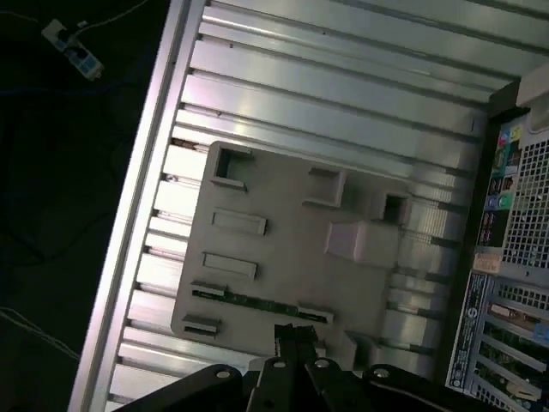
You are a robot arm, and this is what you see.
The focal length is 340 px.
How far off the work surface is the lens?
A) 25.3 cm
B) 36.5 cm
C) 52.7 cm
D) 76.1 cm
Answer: B) 36.5 cm
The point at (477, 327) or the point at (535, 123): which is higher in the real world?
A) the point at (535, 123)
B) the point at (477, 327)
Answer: A) the point at (535, 123)
